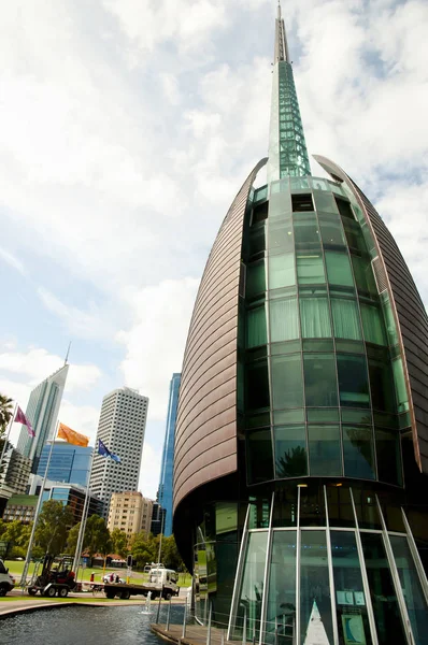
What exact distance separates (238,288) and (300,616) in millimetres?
13120

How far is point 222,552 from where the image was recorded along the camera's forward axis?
62.1ft

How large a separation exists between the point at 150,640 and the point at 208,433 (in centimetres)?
767

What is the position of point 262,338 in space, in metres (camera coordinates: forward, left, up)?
(20.59, -2.26, -0.72)

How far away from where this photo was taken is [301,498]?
17266 millimetres

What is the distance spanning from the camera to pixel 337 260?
21.8 meters

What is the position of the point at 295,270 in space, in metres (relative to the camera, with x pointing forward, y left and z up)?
(21.56, -3.93, 2.53)

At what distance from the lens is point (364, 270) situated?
21.9 meters

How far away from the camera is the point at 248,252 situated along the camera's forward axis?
2408 centimetres

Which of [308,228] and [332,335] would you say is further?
[308,228]

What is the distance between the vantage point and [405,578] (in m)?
15.7

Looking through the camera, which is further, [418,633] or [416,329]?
[416,329]

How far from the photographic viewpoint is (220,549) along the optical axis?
19047 mm

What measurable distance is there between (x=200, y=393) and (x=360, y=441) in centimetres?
766

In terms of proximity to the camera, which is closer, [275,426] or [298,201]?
[275,426]

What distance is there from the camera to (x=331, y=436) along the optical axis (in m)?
17.5

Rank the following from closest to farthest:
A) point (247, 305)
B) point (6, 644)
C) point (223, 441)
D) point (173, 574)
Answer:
1. point (6, 644)
2. point (223, 441)
3. point (247, 305)
4. point (173, 574)

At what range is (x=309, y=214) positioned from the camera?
23.9m

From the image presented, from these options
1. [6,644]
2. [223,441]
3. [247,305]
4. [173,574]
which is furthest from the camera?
[173,574]

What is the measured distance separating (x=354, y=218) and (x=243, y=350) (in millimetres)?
10168

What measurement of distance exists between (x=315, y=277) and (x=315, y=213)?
463 cm

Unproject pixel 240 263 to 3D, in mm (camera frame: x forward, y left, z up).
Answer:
(22078, -1307, 2908)

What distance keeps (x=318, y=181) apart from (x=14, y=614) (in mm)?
26692
